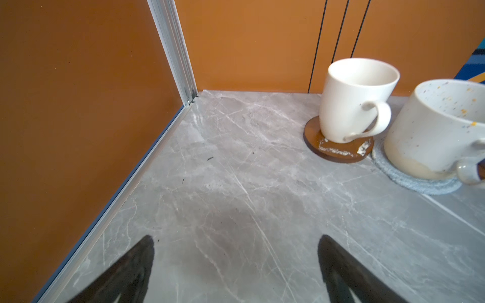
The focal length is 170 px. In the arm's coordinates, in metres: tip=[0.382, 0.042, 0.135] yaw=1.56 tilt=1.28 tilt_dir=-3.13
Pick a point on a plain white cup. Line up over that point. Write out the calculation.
Plain white cup: pixel (344, 124)
Going straight down, the gripper lands at: (245, 291)
Gap right in the picture ~ 0.154 m
Gap up in the picture ~ 0.165 m
Picture right, in the arm's axes = (cos(yaw), sin(yaw)) = (cos(1.56), sin(1.56)) = (0.011, 1.000)
Picture up, in the arm's axes = (-sin(yaw), cos(yaw)) = (-1.000, 0.011)
Move = gap right * picture right + gap up * picture up = 0.154 * (0.011, 1.000) + 0.165 * (-1.000, 0.011) = (-0.163, 0.156) m
Goal = tip + move = (0.382, 0.042) + (-0.163, 0.156) = (0.219, 0.198) m
Distance to move = sqrt((-0.163)**2 + 0.156**2) = 0.226 m
Already lined up (within 0.02 m)? 0.226 >= 0.02, so no
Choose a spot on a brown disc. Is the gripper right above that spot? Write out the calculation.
Brown disc: pixel (334, 152)
Going straight down, the gripper lands at: (245, 291)
Gap right in the picture ~ 0.152 m
Gap up in the picture ~ 0.160 m
Picture right, in the arm's axes = (cos(yaw), sin(yaw)) = (cos(1.56), sin(1.56)) = (0.011, 1.000)
Picture up, in the arm's axes = (-sin(yaw), cos(yaw)) = (-1.000, 0.011)
Move = gap right * picture right + gap up * picture up = 0.152 * (0.011, 1.000) + 0.160 * (-1.000, 0.011) = (-0.158, 0.154) m
Goal = tip + move = (0.382, 0.042) + (-0.158, 0.154) = (0.224, 0.196) m
Distance to move = sqrt((-0.158)**2 + 0.154**2) = 0.221 m
Lined up (within 0.02 m)? 0.221 >= 0.02, so no
